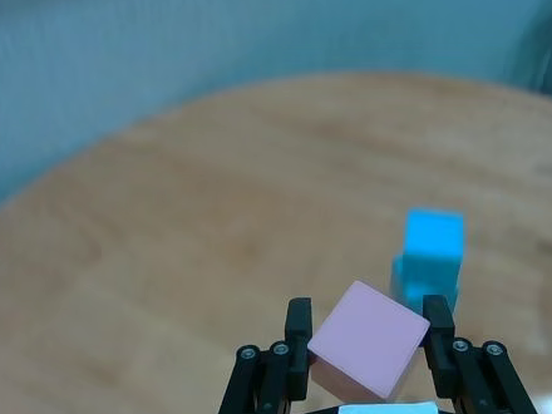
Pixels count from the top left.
Question: How far should the jaws open to grab the pink block? Answer in centimeters.
Answer: 3.0 cm

Question: What is the depth value of the pink block?
A. 15.7 cm
B. 29.9 cm
Answer: A. 15.7 cm

